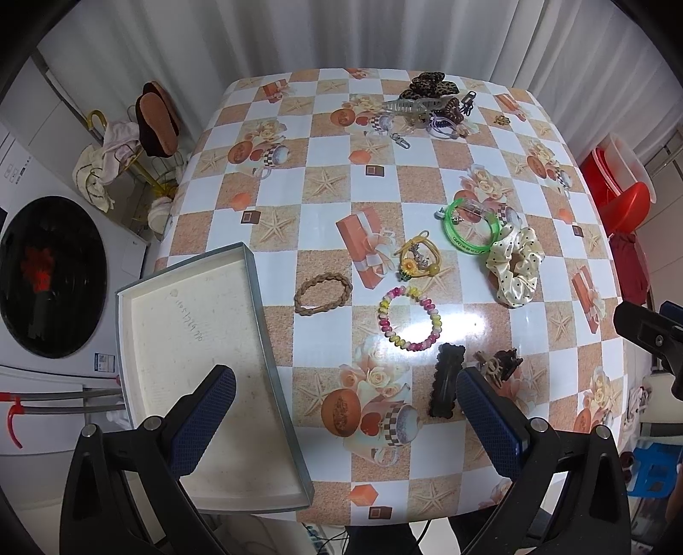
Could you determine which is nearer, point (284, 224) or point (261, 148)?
point (284, 224)

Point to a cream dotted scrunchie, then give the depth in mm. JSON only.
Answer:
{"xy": [515, 267], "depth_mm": 273}

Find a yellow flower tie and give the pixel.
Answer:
(421, 258)

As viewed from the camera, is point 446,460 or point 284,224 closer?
point 446,460

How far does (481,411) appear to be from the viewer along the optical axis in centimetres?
8.0

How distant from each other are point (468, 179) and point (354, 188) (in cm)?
16.9

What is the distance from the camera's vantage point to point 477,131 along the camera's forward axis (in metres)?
0.36

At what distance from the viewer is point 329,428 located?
9.91 inches

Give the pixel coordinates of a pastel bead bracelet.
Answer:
[409,317]

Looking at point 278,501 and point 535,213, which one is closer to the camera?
point 278,501

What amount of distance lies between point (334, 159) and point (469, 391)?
34.4 centimetres

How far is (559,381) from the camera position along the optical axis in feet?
0.81

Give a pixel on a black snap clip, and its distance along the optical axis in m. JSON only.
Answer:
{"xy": [445, 387], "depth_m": 0.252}

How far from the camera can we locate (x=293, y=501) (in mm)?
212

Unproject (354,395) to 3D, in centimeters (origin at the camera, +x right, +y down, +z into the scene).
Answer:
(1.0, 10.9, 26.1)

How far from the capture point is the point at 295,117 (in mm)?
374

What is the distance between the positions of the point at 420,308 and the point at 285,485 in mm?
253

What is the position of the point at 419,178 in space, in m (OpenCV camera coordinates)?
(0.103, -0.156, 0.329)

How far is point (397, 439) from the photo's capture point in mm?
246

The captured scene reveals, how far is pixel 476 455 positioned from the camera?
0.23 m

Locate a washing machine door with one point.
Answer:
(51, 275)

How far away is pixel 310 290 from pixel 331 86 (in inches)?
16.30

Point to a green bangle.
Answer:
[471, 226]
